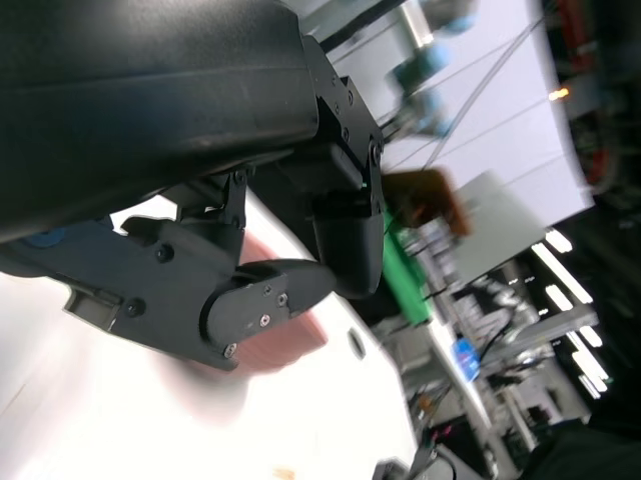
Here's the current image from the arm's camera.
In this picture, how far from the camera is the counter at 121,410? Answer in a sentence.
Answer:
From where the picture was taken, the counter at 121,410 is about 23.7 centimetres away.
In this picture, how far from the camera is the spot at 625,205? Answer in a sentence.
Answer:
From where the picture was taken, the spot at 625,205 is about 304.3 centimetres away.
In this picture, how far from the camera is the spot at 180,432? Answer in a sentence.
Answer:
From where the picture was taken, the spot at 180,432 is about 26.8 centimetres away.
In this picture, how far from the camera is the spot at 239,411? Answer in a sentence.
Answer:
From where the picture was taken, the spot at 239,411 is about 33.3 centimetres away.
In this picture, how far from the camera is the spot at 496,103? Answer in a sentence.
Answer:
From where the picture was taken, the spot at 496,103 is about 217.1 centimetres away.
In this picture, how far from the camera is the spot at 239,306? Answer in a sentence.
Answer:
From where the picture was taken, the spot at 239,306 is about 10.8 centimetres away.
